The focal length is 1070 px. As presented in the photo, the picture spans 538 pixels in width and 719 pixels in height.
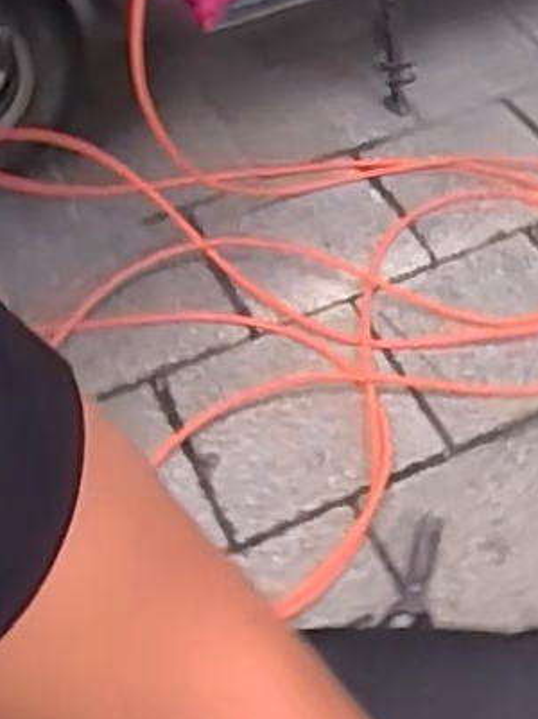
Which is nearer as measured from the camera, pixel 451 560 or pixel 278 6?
pixel 451 560

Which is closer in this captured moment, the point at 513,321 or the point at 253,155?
the point at 513,321

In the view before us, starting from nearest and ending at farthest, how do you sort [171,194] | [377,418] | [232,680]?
1. [232,680]
2. [377,418]
3. [171,194]

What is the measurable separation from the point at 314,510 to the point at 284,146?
1.830 feet

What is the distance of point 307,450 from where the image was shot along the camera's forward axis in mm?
1166

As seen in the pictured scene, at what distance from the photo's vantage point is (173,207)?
139.1 centimetres

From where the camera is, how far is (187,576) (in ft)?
1.113

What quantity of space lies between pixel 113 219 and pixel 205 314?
0.216m

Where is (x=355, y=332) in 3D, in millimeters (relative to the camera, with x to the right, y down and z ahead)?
(102, -32, 1262)

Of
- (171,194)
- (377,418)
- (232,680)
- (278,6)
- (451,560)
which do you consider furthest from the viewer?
(171,194)

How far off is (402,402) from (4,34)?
0.629 meters

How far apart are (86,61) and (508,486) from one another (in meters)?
0.724

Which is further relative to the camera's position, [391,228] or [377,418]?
[391,228]

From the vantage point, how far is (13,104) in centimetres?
132.5

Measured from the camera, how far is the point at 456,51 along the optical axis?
151.4 centimetres

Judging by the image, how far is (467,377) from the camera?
119.3 centimetres

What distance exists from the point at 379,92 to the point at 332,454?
60.2cm

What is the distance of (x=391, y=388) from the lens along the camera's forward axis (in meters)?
1.191

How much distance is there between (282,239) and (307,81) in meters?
0.303

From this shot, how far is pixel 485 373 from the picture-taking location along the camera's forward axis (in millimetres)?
1194

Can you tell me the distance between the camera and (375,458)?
1.145m

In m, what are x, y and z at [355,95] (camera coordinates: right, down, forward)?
(0.123, -0.376, 1.501)

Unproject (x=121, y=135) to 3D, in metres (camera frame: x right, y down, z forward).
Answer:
(-0.192, -0.290, 1.387)
